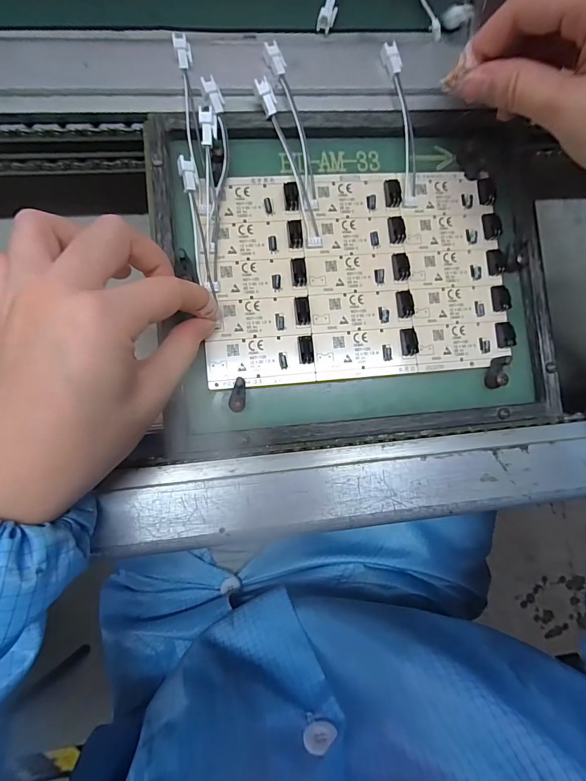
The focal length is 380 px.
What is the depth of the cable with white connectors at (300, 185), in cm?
23.0
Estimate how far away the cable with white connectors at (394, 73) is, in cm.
23.9
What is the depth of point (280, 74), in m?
0.22
